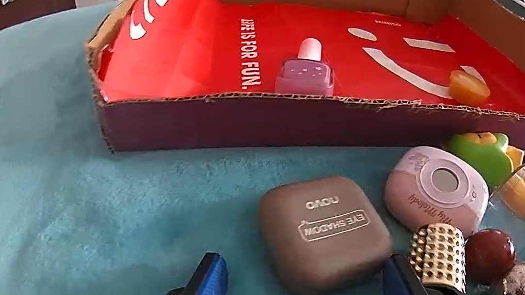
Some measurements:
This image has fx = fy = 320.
Suppose the pink compact at column 435, row 193 doesn't move. Would the orange cap at column 469, row 86 have to travel farther from the camera or closer to the camera to reach it?
Answer:
closer
Toward the red ball at column 491, row 254: does the pink nail-polish bottle at column 306, row 76 go closer to the camera or farther from the camera?
Answer:
closer
To reach the red ball at column 491, row 254 in this image, which way should the orange cap at column 469, row 86 go vertically?
Answer:
down
Does the orange cap at column 469, row 86 appear to the left or to the right of the grey eye-shadow case at column 324, row 233 in the frame?
Answer:
right
